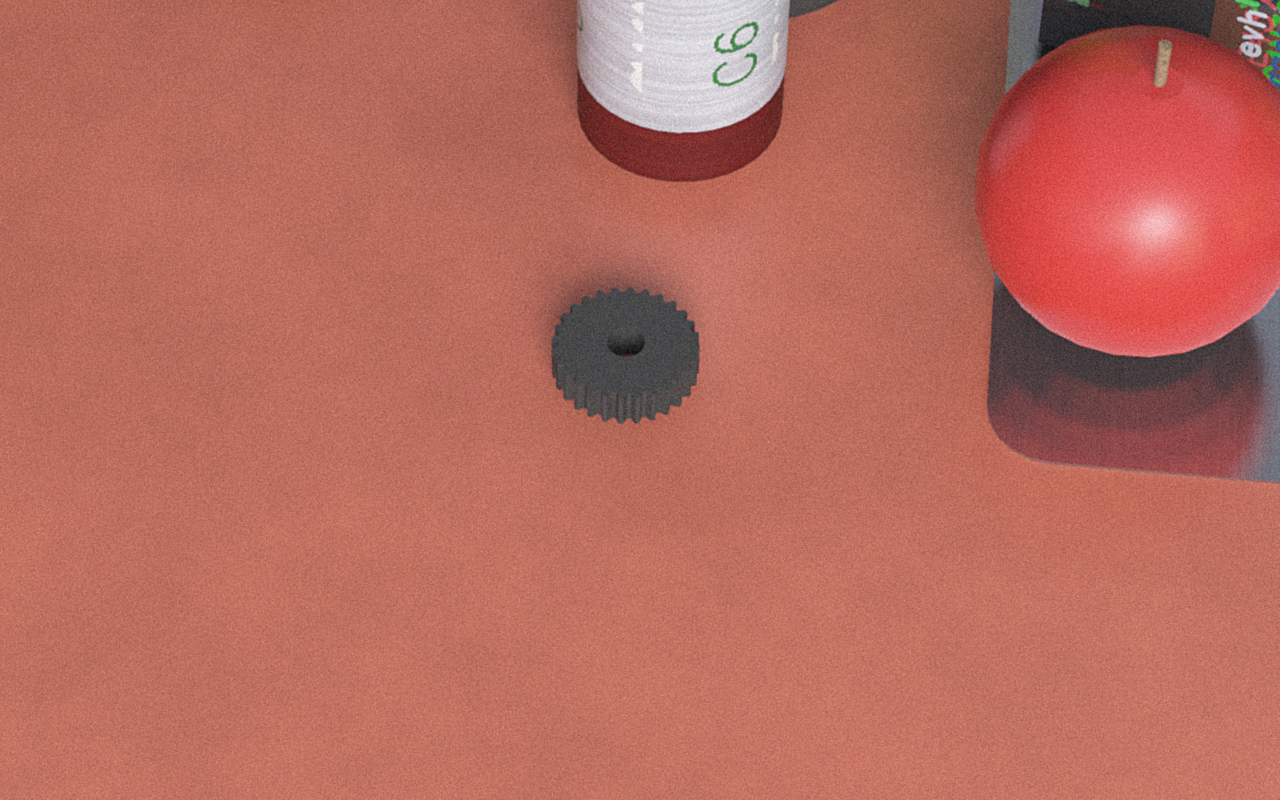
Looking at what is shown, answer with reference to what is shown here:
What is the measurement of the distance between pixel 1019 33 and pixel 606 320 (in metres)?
0.126

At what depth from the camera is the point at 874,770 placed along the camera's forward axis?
2.527 ft

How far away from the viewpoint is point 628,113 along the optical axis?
85.4 cm

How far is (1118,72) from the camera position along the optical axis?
2.634 ft

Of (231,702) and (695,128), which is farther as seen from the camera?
(695,128)

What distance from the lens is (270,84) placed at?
0.882 m

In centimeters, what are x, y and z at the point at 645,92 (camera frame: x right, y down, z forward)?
(0.1, -6.2, 84.7)

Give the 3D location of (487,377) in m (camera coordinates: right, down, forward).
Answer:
(-0.030, -0.004, 0.830)

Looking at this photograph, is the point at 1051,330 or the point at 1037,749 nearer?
the point at 1037,749

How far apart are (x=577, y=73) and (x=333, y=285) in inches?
2.83

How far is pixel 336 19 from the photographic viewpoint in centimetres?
89.5

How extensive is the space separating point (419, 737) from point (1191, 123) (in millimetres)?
187

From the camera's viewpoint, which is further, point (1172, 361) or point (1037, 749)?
point (1172, 361)

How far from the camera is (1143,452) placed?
82.0 centimetres

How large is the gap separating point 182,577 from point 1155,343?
19.3 cm

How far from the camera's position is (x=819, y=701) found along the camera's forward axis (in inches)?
30.72

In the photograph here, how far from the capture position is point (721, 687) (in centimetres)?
78.2

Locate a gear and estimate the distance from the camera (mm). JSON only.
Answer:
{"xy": [620, 377], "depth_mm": 821}
